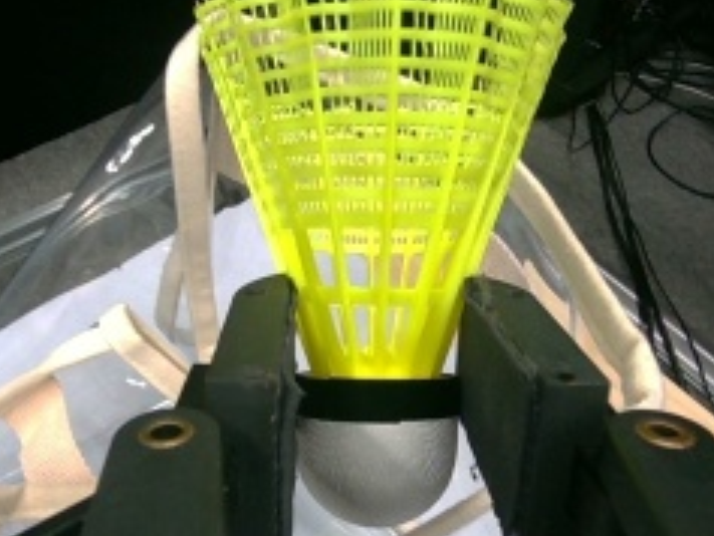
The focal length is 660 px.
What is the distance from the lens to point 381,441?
0.292ft

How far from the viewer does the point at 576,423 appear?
0.07 meters

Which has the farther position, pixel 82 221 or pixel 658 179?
pixel 658 179

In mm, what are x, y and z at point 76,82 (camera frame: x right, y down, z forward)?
(-445, -294, 1024)

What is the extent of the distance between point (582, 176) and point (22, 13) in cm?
111.2

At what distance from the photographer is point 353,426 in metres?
0.09

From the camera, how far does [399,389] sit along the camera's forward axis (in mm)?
90

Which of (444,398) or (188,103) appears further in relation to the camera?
(188,103)

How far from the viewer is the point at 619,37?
1563 millimetres

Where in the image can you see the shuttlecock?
[384,158]

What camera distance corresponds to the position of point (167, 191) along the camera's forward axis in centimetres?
24.0

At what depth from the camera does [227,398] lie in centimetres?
7.2

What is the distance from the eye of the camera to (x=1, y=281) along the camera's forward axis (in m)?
1.17

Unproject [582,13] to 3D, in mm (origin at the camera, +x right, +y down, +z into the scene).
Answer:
(493, -558, 1478)

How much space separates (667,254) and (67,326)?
130.1 cm

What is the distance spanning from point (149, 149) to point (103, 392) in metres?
0.09

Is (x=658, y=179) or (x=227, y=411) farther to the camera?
(x=658, y=179)

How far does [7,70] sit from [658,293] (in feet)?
3.85
